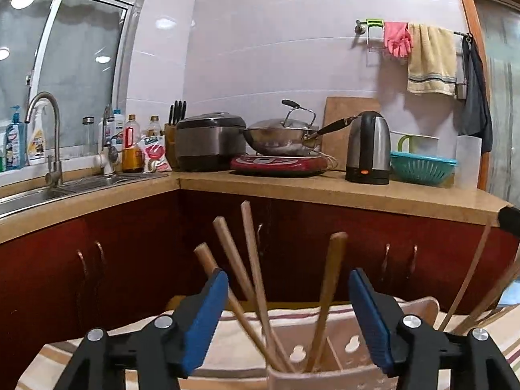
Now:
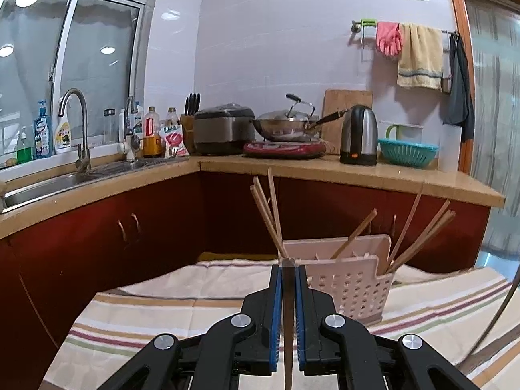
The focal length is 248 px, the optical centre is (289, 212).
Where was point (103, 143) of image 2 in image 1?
[80, 154]
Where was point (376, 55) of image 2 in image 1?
[383, 58]
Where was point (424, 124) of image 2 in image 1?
[438, 135]
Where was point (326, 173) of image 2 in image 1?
[328, 194]
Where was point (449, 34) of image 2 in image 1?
[462, 35]
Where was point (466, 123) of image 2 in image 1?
[485, 133]
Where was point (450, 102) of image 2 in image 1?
[466, 110]
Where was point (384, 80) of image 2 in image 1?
[392, 86]
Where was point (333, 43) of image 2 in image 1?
[335, 46]
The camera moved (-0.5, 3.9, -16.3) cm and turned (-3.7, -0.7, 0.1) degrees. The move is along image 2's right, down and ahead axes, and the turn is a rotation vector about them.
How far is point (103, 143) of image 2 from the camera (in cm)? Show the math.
Match in image 1: (80, 154)
Lens distortion: too large to triangulate
Depth by eye ~ 104.7 cm
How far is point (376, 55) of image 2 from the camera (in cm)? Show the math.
Match in image 1: (383, 58)
Lens distortion: too large to triangulate
Depth by eye ~ 105.6 cm
